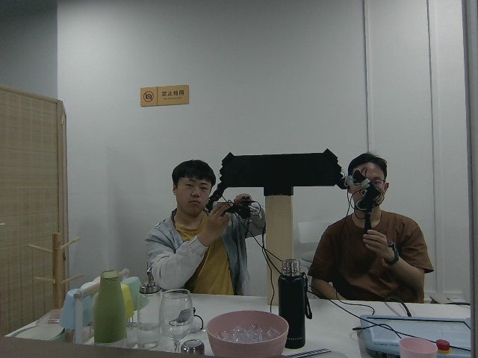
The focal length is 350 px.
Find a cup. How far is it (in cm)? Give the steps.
Location: (414, 347)
Endpoints: (399, 347), (436, 347)
Size in the image = 436 − 399 = 37 px
True size ≈ 7.6 cm
Distance = focal length × true size ÷ size in the image = 350 × 7.6 ÷ 37 = 71.9 cm
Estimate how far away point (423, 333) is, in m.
0.914
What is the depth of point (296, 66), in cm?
255.7
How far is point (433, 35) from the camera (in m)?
2.395
